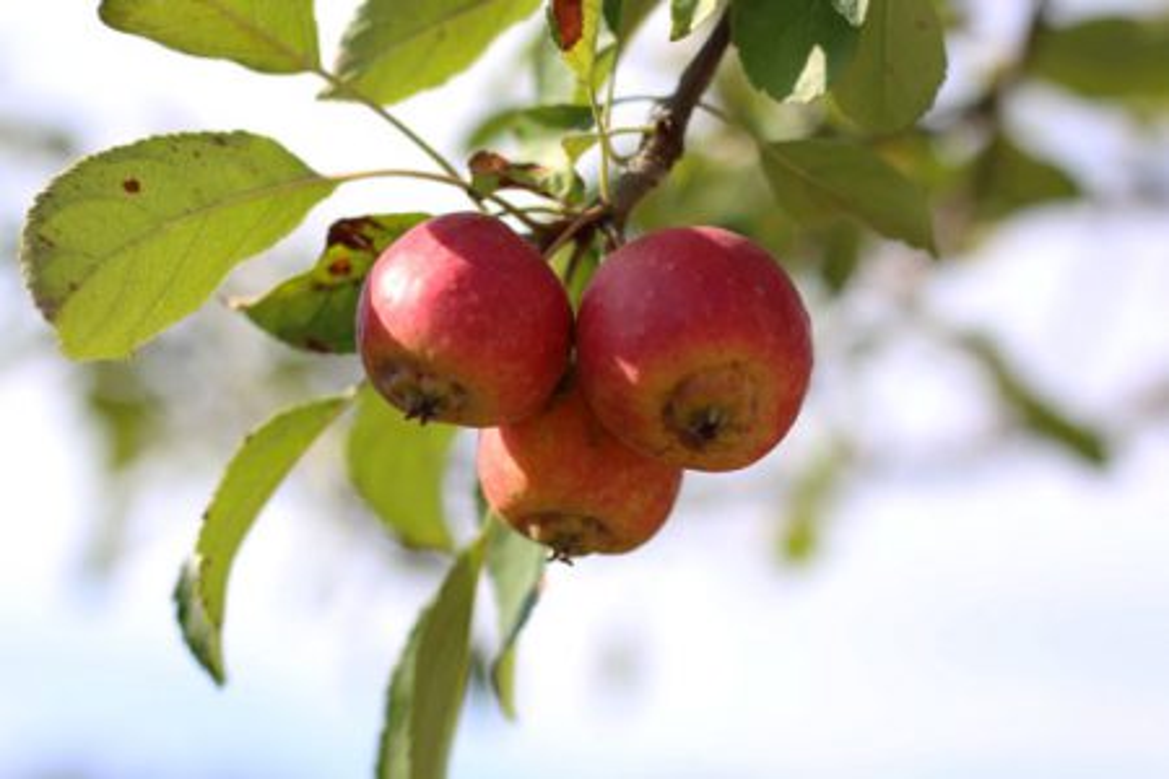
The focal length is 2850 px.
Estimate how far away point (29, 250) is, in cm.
54.4
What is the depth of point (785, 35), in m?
0.546
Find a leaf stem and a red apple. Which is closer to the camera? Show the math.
Leaf stem: at (448, 183), depth ≈ 57.9 cm
Red apple: at (694, 349), depth ≈ 52.2 cm
Comparison: 52.2 < 57.9
Closer to the camera: red apple
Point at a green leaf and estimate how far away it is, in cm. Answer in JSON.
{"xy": [157, 232], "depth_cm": 56.1}
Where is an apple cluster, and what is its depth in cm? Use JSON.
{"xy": [593, 370], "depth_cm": 52.8}
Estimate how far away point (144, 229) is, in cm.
55.9
